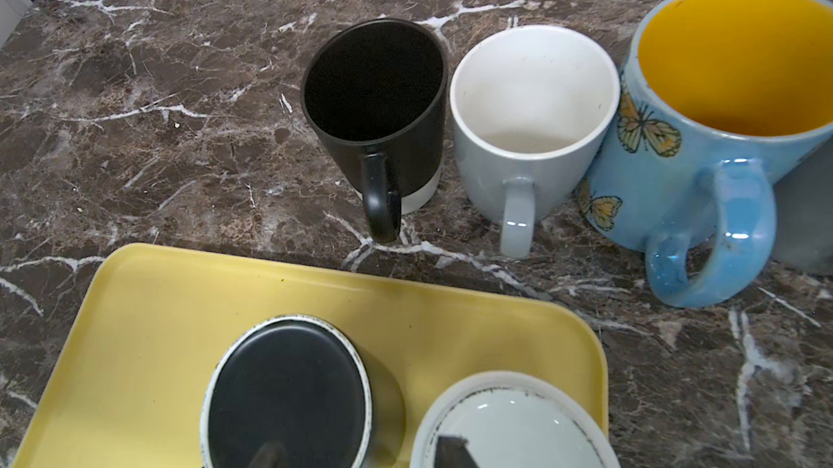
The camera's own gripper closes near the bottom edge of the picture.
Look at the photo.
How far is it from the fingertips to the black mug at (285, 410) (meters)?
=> 0.088 meters
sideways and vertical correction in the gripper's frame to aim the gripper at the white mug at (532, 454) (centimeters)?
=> Right by 6.9 centimeters / down by 5.7 centimeters
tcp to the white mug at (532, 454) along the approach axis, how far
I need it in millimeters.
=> 41 millimeters
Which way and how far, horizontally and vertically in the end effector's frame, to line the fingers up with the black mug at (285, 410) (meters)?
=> Left by 0.031 meters / down by 0.056 meters
